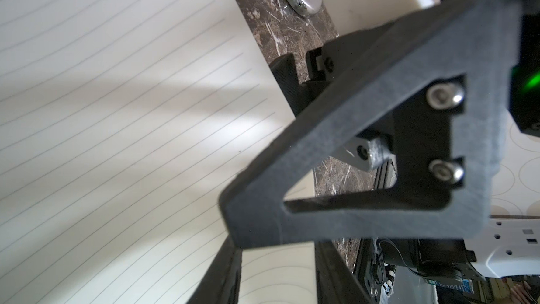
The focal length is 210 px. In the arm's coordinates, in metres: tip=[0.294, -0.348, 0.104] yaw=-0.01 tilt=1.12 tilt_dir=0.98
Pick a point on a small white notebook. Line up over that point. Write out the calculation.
Small white notebook: at (137, 104)
Going straight down, the gripper lands at: (186, 232)
Offset right in the image ≈ -0.052 m
Offset up in the image ≈ 0.074 m
Image right, in the arm's axes = (cos(yaw), sin(yaw)) = (cos(-0.01), sin(-0.01)) = (1.000, -0.010)
Image up, in the arm's axes = (-sin(yaw), cos(yaw)) = (0.010, 1.000)
Move = offset right × image right + offset up × image up = -0.052 × (1.000, -0.010) + 0.074 × (0.010, 1.000) = (-0.051, 0.075) m
Target = tip + move = (0.294, -0.348) + (-0.051, 0.075) = (0.243, -0.273) m
Length of the move = √((-0.051)² + 0.075²) = 0.091 m
Lined up before moving (within 0.02 m)? 0.091 ≥ 0.02, so no
